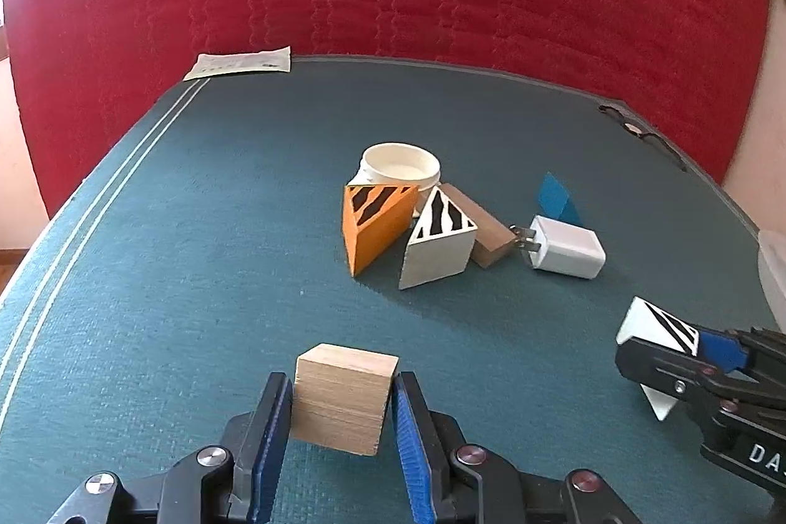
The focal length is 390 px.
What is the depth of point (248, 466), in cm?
7.7
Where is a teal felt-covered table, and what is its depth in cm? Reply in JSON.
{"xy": [155, 250], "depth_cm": 20.5}
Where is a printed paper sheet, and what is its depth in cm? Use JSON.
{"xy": [243, 62], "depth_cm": 46.7}
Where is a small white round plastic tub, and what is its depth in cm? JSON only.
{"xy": [399, 165], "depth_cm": 24.2}
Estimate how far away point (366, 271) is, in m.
0.20
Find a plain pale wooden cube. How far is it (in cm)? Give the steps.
Location: (343, 399)
Edge pixels: (293, 389), (385, 407)
Span in pixels = sqrt((385 - 293)**2 + (407 - 389)**2) = 94 px
Real span ~ 3.0 cm
Depth = focal length * real span / span in pixels = 390 * 3.0 / 94 = 12.4 cm
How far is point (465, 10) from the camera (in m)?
0.49
